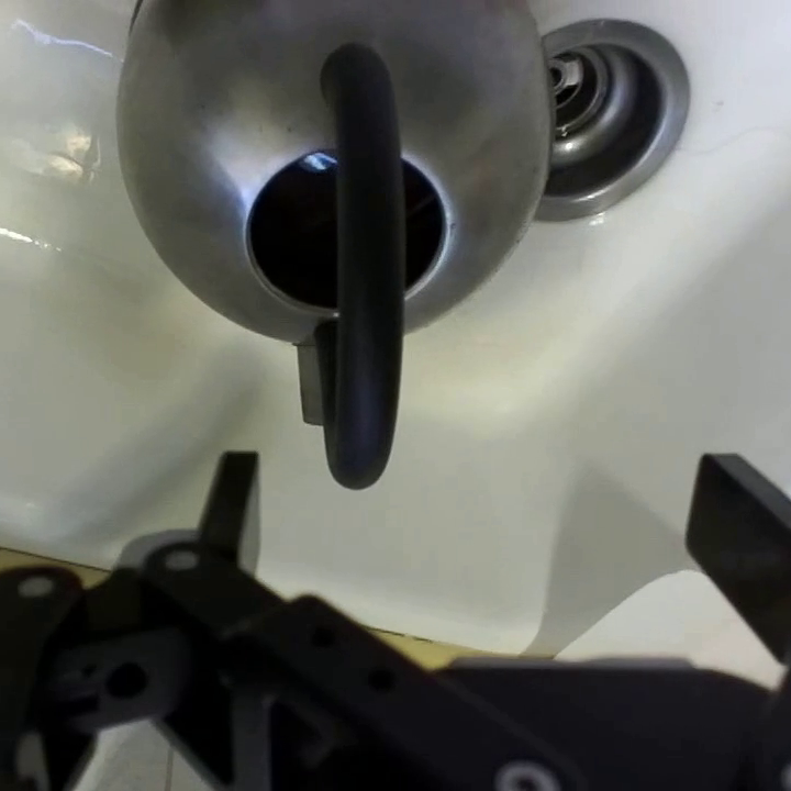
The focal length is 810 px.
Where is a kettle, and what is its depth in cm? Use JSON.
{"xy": [361, 193], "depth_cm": 23.4}
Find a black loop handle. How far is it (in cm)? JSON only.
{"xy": [356, 338], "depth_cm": 23.4}
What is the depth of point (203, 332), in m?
0.47
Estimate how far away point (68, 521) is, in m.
0.39
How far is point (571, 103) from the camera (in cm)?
41.8
